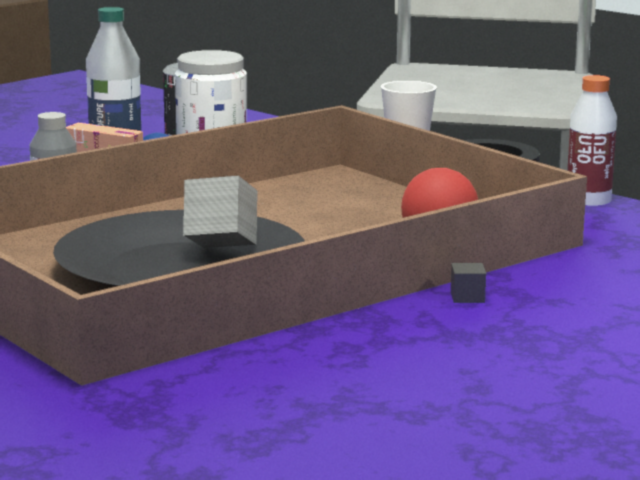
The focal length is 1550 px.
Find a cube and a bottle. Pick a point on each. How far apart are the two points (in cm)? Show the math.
Cube: pixel (468, 282), depth ≈ 144.9 cm
Bottle: pixel (593, 139), depth ≈ 173.6 cm
Difference across the image ≈ 22.6 cm
Depth difference = 173.6 - 144.9 = 28.7 cm
Total distance = √(difference across the image² + depth difference²) = √(22.6² + 28.7²) = 36.5 cm
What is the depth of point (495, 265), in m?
1.544
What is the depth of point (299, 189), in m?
1.803
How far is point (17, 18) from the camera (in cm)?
301.0
